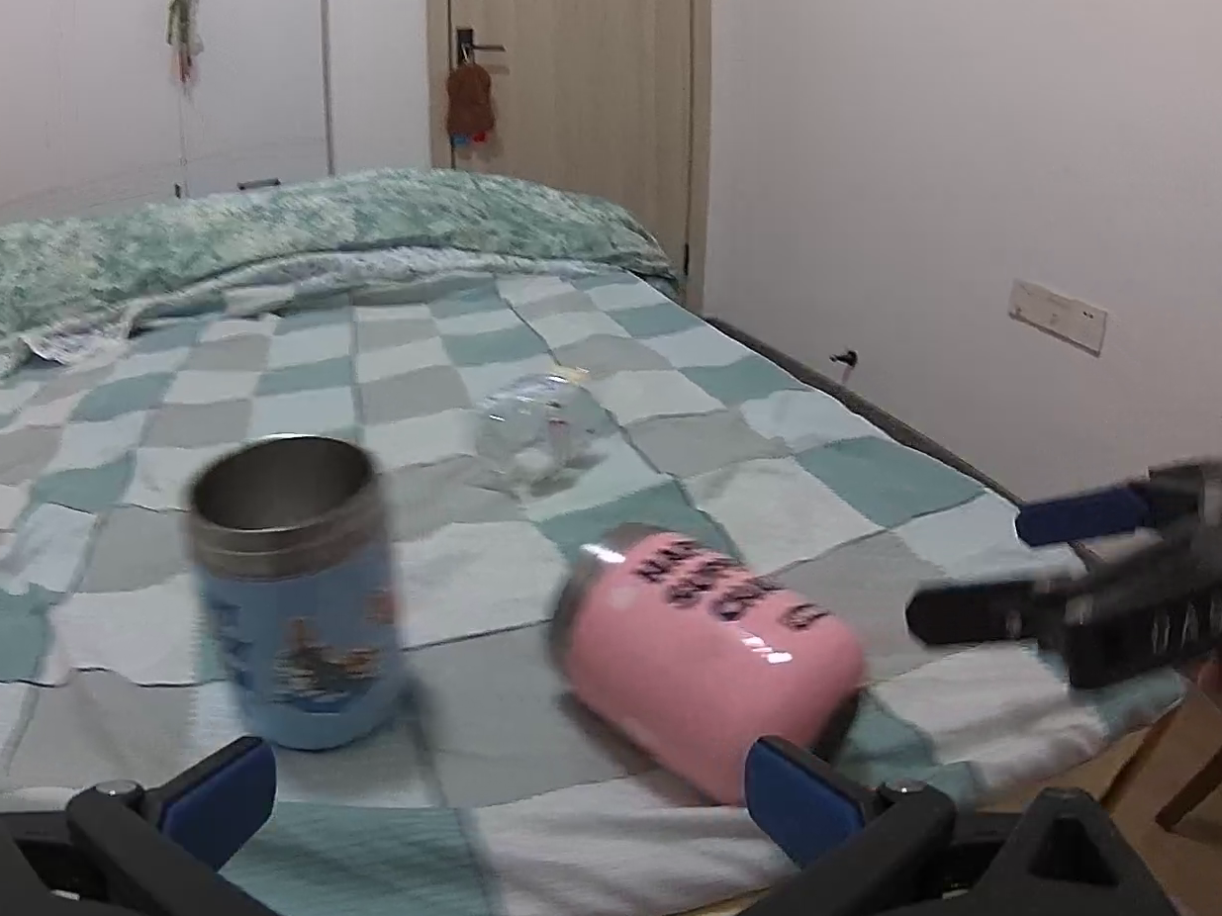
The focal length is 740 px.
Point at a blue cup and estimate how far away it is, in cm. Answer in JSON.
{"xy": [298, 593], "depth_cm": 24.8}
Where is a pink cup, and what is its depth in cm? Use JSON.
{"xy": [704, 657], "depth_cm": 24.5}
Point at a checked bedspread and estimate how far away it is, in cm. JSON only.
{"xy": [21, 533], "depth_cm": 44.3}
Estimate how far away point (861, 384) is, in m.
1.774
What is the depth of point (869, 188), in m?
1.551
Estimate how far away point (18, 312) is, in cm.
89.7
